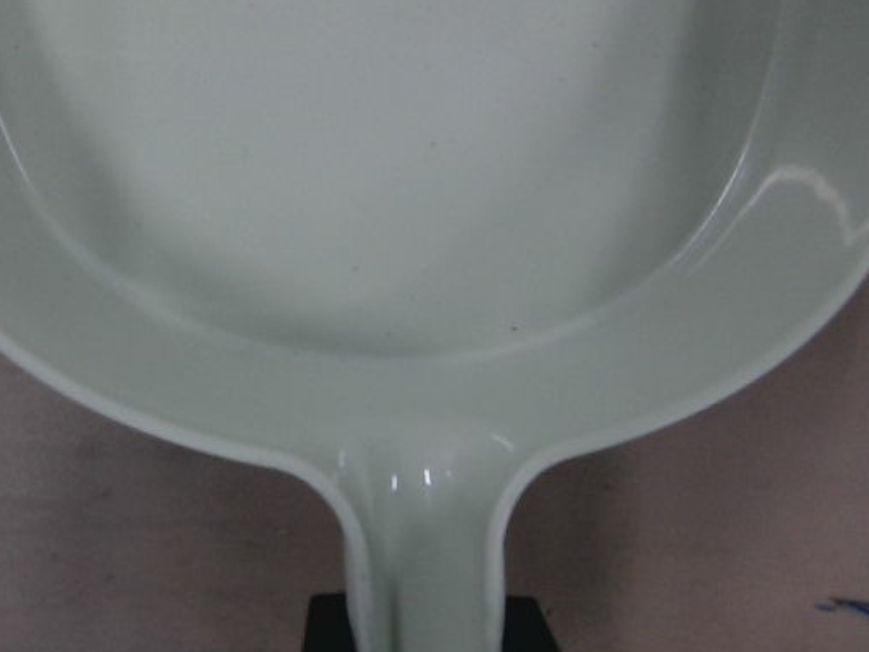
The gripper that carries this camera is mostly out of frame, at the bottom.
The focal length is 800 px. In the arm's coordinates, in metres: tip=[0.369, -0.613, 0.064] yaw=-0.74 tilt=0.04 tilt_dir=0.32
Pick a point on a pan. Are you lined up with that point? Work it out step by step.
Pan: at (402, 230)
Where the gripper would land: (424, 645)
Error right in the picture ≈ 0.000 m
Error up in the picture ≈ 0.088 m
Picture right, in the arm's axes = (cos(yaw), sin(yaw)) = (cos(-0.74), sin(-0.74)) = (0.738, -0.674)
Picture up, in the arm's axes = (-sin(yaw), cos(yaw)) = (0.674, 0.738)
Move = error right · picture right + error up · picture up = 0.000 · (0.738, -0.674) + 0.088 · (0.674, 0.738) = (0.059, 0.065) m
Goal = tip + move = (0.369, -0.613) + (0.059, 0.065) = (0.428, -0.548) m
Length of the move = √(0.059² + 0.065²) = 0.088 m
Lined up (within 0.02 m)? 0.088 ≥ 0.02, so no
